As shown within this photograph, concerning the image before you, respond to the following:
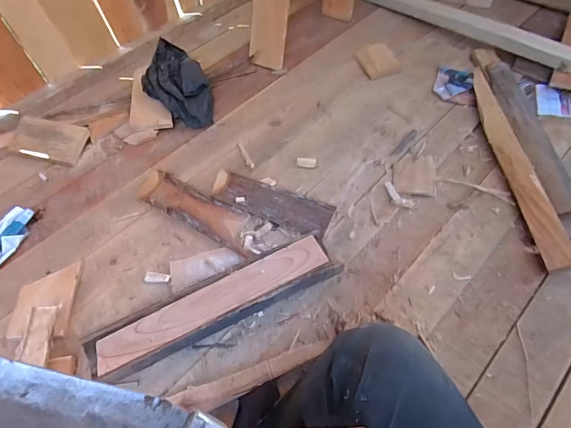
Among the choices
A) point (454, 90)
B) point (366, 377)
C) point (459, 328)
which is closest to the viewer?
point (366, 377)

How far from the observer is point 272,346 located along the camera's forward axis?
0.673 metres

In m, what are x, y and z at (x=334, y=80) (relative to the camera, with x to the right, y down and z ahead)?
(0.125, -0.344, 1.072)

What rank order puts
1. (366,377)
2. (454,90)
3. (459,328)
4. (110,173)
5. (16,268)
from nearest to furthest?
(366,377)
(459,328)
(16,268)
(110,173)
(454,90)

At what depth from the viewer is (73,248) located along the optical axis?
0.804 meters

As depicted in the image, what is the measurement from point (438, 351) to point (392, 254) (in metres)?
0.186

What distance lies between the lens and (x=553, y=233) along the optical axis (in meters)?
0.710

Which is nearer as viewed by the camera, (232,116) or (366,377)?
(366,377)

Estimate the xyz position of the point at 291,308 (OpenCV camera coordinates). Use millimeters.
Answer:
(11, 160, 707)

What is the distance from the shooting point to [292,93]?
3.480 feet

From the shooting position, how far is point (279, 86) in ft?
3.535

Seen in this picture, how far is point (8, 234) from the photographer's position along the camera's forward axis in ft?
2.595

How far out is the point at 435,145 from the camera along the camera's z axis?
91.6 cm

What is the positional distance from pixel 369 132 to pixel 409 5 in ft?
1.795

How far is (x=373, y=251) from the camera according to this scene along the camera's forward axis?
30.20 inches

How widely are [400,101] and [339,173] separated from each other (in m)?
0.274

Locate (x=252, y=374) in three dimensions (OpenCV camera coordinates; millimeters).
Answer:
(-50, 241, 626)

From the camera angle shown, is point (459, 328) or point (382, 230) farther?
point (382, 230)

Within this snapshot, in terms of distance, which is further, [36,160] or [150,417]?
[36,160]

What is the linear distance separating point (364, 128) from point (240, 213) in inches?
14.40

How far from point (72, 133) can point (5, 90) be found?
0.222 meters

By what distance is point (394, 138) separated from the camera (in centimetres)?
92.6

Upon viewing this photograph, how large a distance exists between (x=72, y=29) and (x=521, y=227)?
1.140 meters
